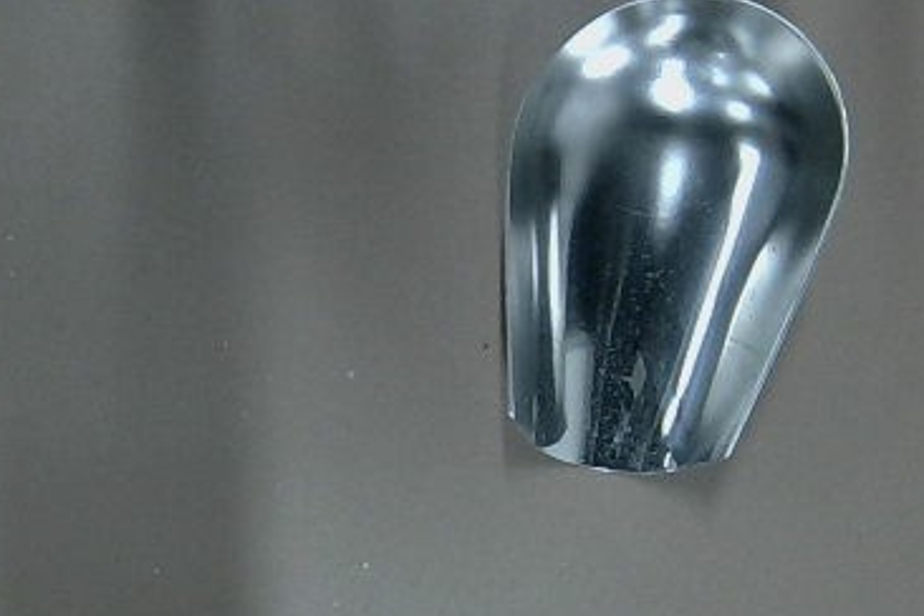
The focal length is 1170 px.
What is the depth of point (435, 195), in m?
0.385
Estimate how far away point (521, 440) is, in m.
0.382
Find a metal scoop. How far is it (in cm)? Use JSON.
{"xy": [682, 132], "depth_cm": 34.9}
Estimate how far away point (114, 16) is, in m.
0.395
